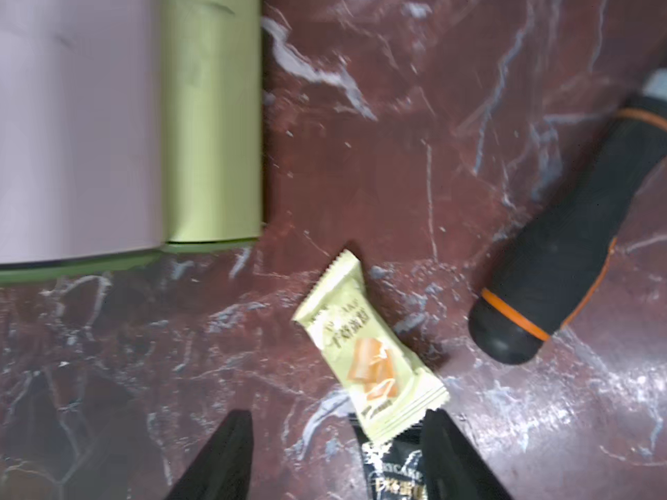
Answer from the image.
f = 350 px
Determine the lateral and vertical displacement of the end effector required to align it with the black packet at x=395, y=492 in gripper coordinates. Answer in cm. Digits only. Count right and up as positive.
3, -12
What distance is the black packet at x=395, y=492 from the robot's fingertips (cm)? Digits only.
13
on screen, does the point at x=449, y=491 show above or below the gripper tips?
below
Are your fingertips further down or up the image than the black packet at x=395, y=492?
up
